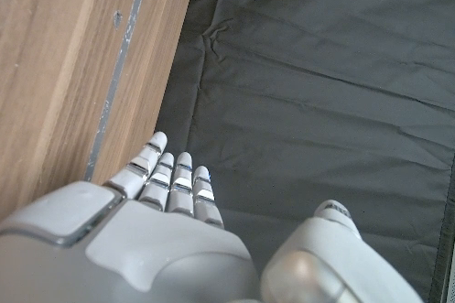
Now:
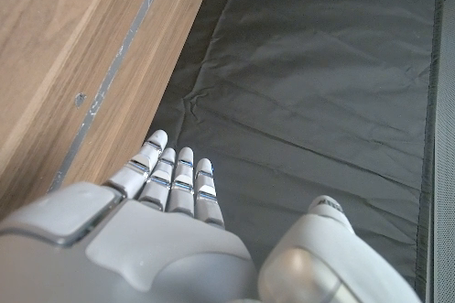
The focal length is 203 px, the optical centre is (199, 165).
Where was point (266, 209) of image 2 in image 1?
[294, 145]
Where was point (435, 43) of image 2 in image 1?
out of view
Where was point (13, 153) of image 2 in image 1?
[72, 72]
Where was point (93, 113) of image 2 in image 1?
[127, 41]
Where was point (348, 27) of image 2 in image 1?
out of view
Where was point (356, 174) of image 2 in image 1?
[391, 101]
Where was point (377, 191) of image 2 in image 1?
[413, 118]
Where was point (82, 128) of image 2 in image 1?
[120, 58]
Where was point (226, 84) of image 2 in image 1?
[247, 13]
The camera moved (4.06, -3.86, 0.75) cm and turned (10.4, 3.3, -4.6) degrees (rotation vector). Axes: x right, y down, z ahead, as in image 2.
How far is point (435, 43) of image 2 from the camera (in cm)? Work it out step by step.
Match in image 1: out of view, so can't triangulate
Estimated depth ~ 74.5 cm
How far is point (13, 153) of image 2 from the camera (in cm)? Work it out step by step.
Match in image 1: (72, 72)
Lens distortion: small, but non-square pixels can throw off triangulation
Estimated depth ~ 16.1 cm
